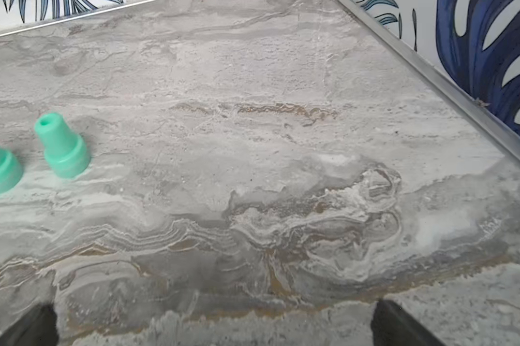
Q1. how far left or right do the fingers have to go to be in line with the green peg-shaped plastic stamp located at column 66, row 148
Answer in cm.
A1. Roughly 10.0 centimeters left.

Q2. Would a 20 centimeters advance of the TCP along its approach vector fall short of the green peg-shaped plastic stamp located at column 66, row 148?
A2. no

